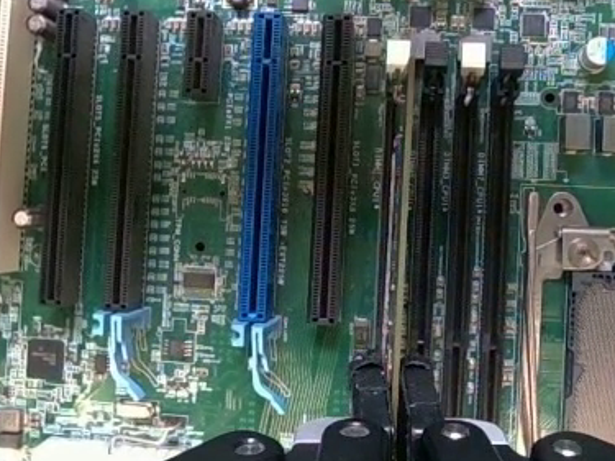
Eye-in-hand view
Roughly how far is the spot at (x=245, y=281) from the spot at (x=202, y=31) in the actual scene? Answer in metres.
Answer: The distance is about 0.075 m.
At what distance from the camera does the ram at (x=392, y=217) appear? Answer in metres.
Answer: The ram at (x=392, y=217) sits about 0.189 m away.
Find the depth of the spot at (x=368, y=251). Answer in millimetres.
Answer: Roughly 191 mm.
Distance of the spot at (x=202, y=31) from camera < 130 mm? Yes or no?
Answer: No.
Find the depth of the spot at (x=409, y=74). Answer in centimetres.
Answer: 17.9 cm, roughly.
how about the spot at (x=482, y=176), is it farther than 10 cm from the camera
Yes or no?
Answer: Yes.
